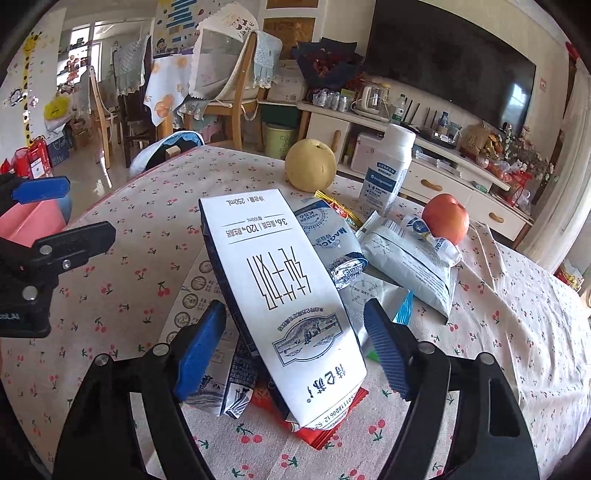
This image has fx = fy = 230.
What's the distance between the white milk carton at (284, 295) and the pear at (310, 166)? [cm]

Close to 24.1 centimetres.

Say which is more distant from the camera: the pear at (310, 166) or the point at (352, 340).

The pear at (310, 166) is the farther one.

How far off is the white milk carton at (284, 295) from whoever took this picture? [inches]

Its depth is about 4.3 inches.

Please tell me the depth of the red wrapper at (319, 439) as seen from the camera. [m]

It's about 0.106 metres away.

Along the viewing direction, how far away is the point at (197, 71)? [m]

It's about 0.893 metres away.

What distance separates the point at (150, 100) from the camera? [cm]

Its depth is about 88.6 centimetres.

